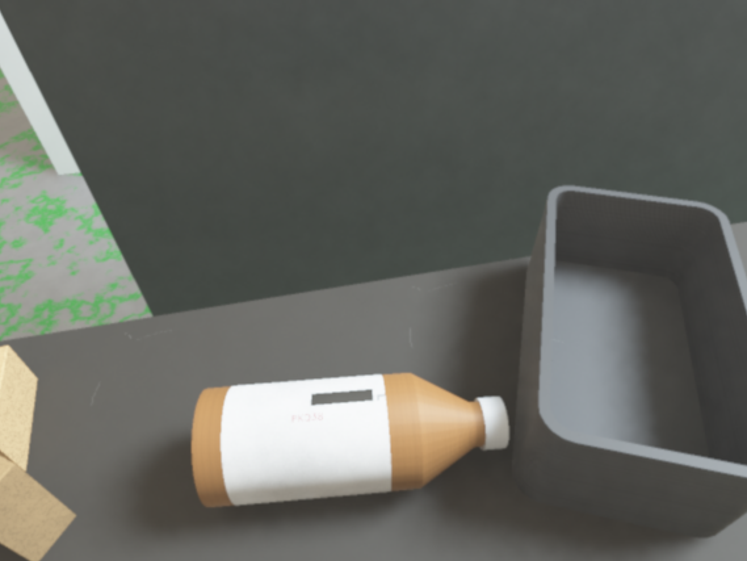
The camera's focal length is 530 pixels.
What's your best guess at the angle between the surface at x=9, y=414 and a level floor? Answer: 90 deg.
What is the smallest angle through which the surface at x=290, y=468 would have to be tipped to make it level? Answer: 55 deg.
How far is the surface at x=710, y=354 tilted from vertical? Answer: 0 deg.
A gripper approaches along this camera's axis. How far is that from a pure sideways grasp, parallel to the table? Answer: 45 deg.
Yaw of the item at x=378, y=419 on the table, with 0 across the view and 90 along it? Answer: 5 deg.
